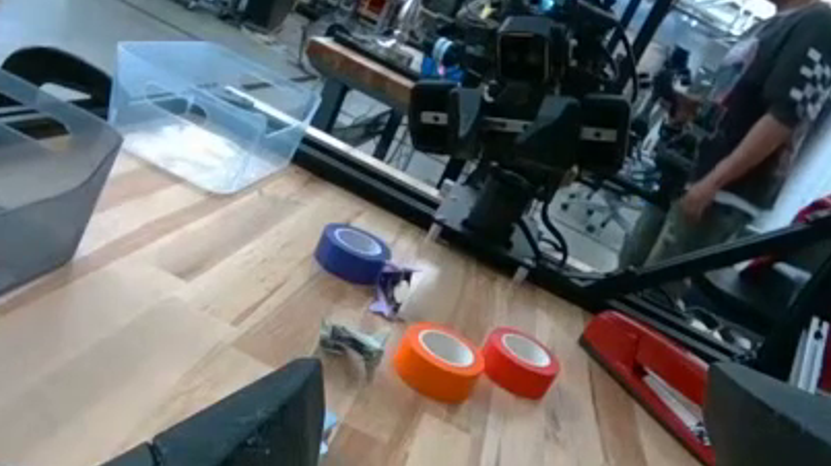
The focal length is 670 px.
Q1. More than 10 centimetres wide: is that true of the purple tape roll? (Y/N)
A1. N

